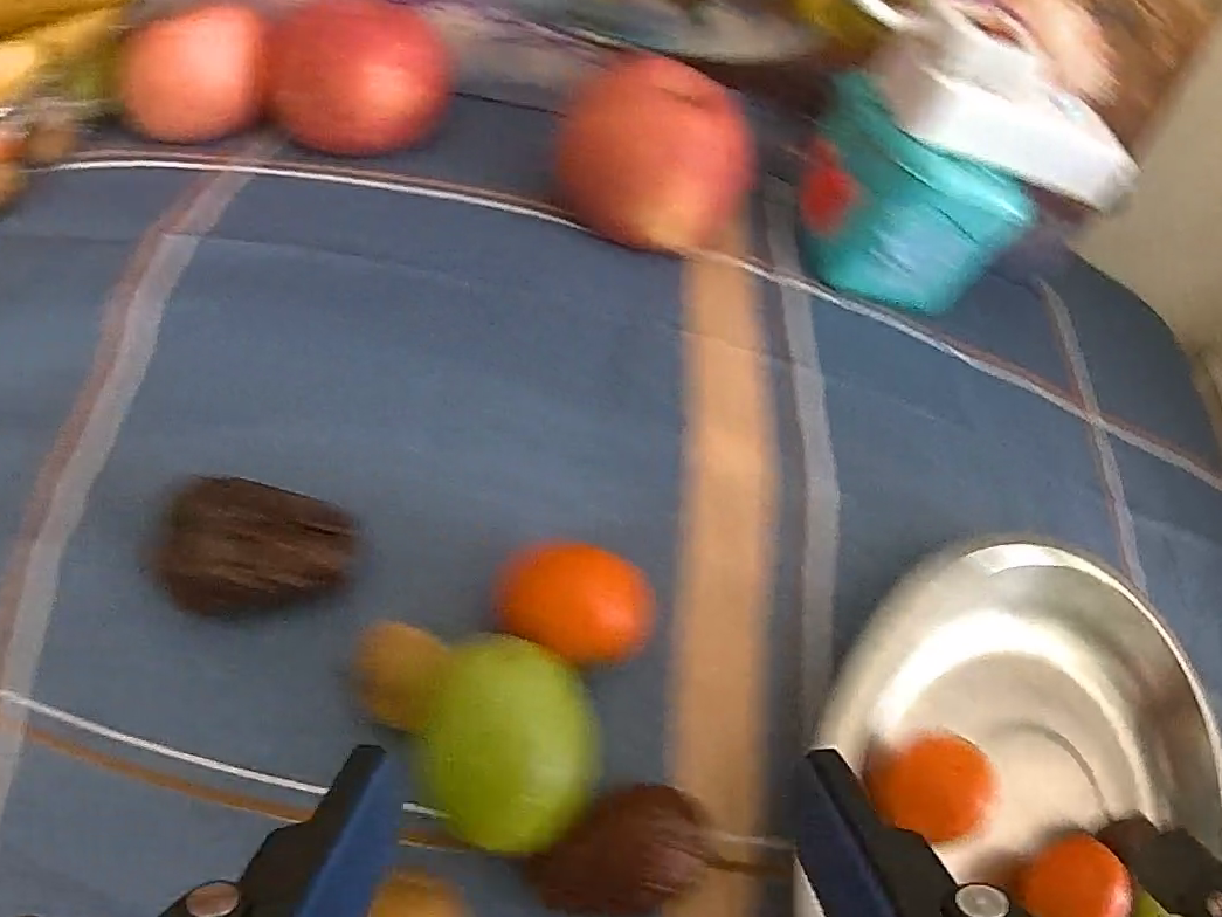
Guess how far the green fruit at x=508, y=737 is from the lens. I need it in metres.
0.151 metres, roughly.
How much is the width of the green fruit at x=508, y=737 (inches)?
About 1.6 inches.
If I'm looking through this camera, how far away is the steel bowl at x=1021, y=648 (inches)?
I'd say 9.3 inches.
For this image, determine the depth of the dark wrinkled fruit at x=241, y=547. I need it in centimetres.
Its depth is about 16.2 centimetres.
